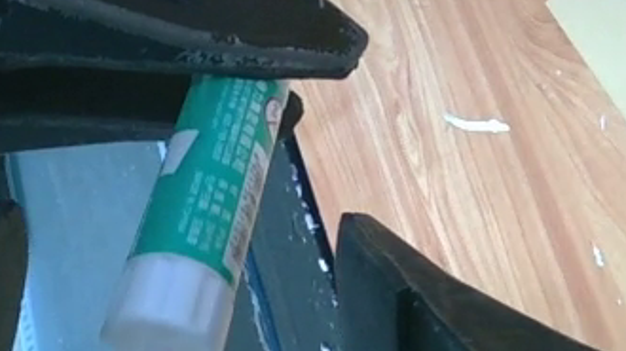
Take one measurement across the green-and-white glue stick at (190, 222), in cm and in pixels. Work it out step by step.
Physical size ≈ 1.9 cm
Edges: (146, 211), (249, 237)
Size in the image = √((249 - 146)² + (237 - 211)²) = 106 px
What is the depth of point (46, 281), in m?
0.772
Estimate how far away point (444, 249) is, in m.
0.342
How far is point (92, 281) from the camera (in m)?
0.676
